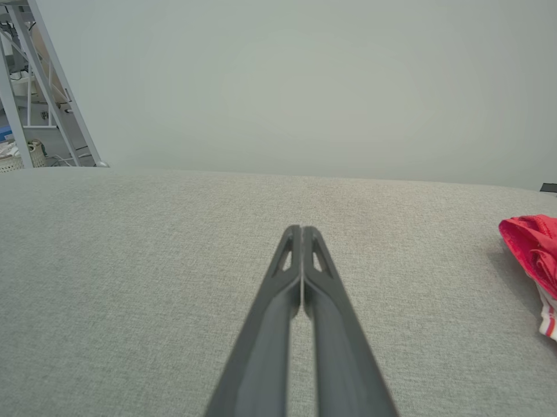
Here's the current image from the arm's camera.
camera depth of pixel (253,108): 643 millimetres
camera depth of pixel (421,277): 267 millimetres
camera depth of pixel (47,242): 343 millimetres
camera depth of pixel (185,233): 340 millimetres
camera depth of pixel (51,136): 1955 millimetres
